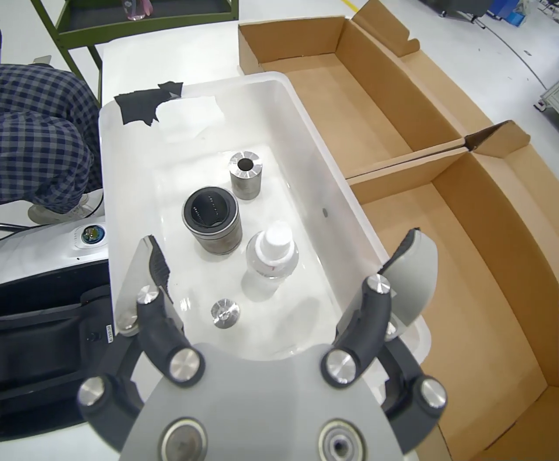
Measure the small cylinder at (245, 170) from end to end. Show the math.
Actual span ≈ 5.5 cm
Edge pixels: (243, 151), (250, 199)
Apparent span = √((250 - 243)² + (199 - 151)²) = 49 px
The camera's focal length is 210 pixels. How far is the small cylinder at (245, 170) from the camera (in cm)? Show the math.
Depth = focal length × actual span / apparent span = 210 × 5.5 / 49 = 23.6 cm
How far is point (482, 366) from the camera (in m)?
0.21
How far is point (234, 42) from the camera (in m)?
0.41
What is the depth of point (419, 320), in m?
0.14
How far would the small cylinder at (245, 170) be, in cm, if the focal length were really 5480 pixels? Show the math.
Depth = focal length × actual span / apparent span = 5480 × 5.5 / 49 = 615.1 cm
